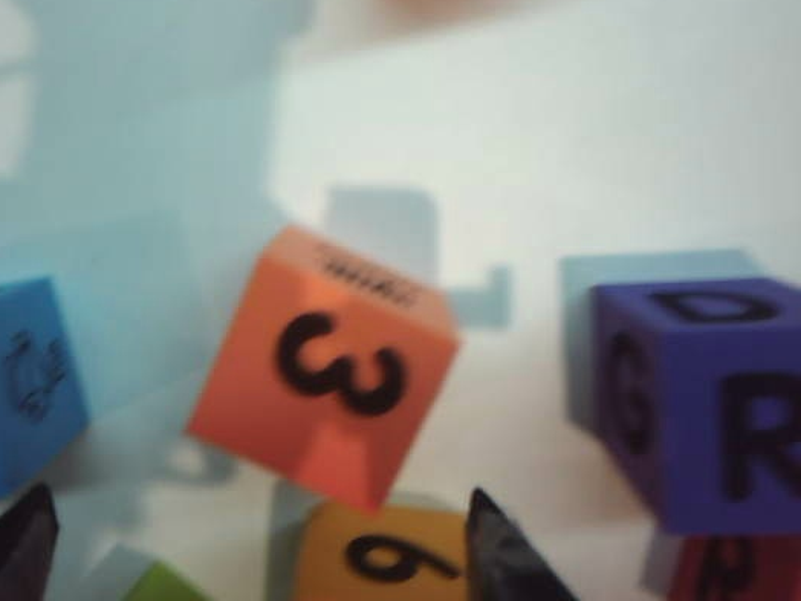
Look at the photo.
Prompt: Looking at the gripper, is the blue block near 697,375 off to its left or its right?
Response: right

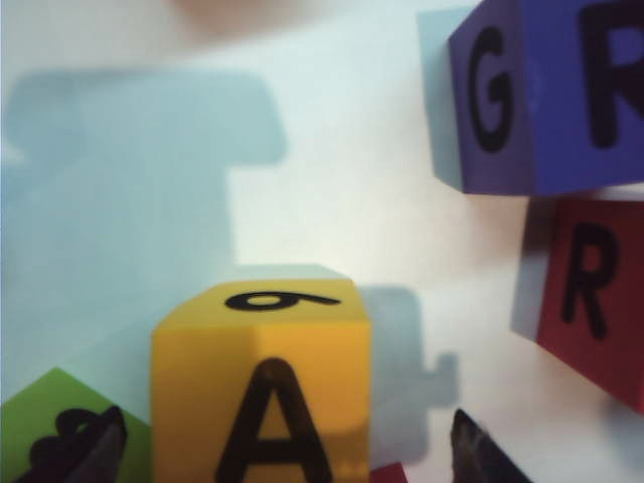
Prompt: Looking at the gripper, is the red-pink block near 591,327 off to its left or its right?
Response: right

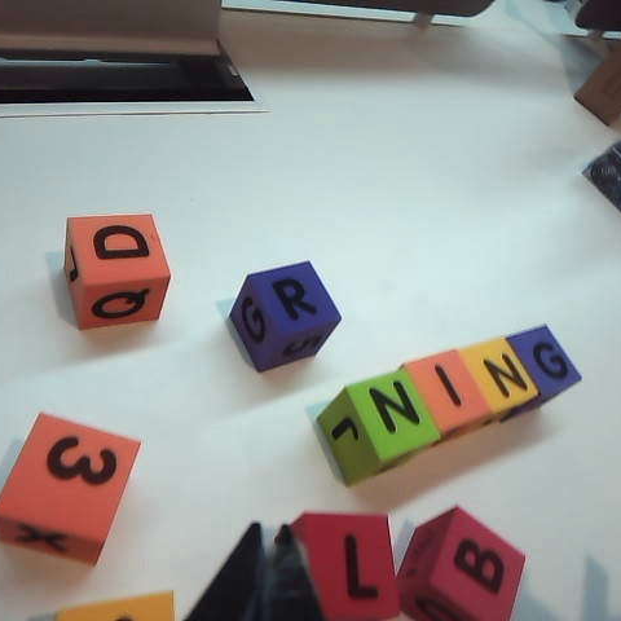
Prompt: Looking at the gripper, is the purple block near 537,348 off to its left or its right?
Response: right

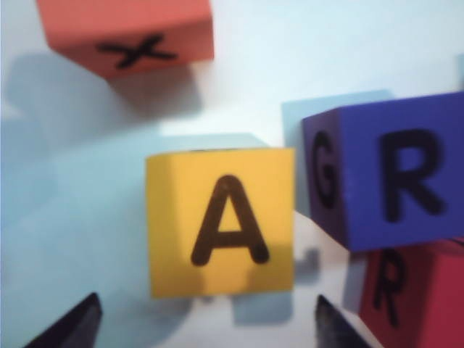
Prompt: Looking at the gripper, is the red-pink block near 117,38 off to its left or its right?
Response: left

